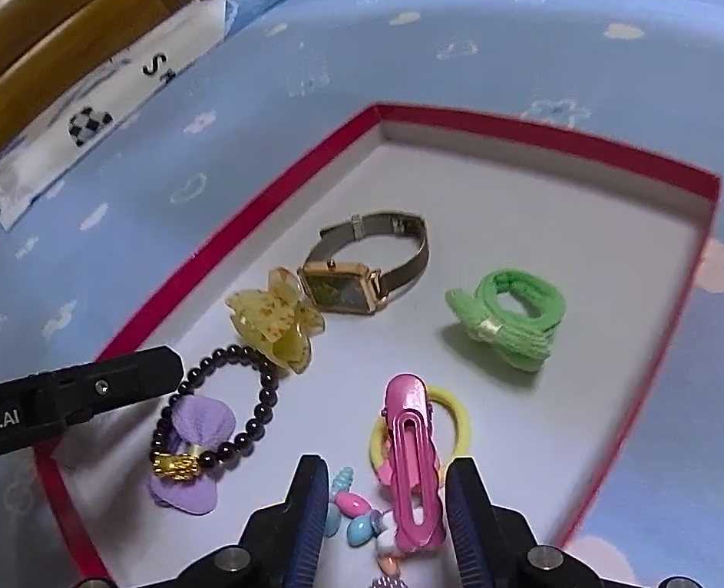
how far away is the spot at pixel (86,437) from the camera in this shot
21.5cm.

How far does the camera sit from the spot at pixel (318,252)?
23.4cm.

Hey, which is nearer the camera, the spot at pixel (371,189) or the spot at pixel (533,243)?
The spot at pixel (533,243).

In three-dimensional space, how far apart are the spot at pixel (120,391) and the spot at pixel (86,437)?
9.6cm.

